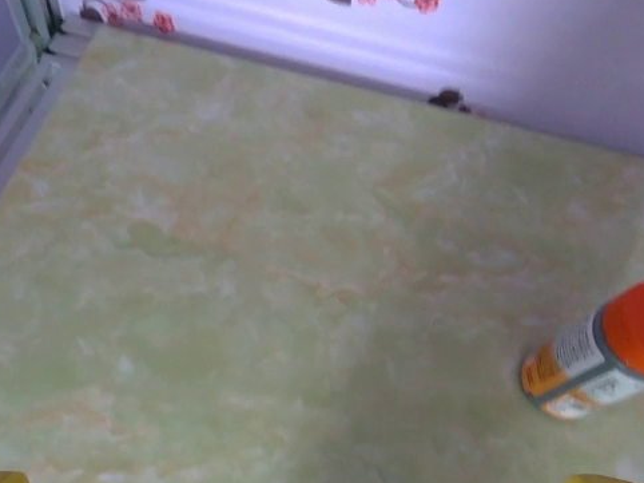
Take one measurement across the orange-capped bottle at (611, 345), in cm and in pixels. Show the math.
Physical size ≈ 5.2 cm
Edges: (596, 311), (634, 393)
Size in pixels = √((634 - 596)² + (393 - 311)²) = 90 px
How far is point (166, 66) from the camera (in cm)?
47.5
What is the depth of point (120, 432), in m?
0.322
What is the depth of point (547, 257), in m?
0.429
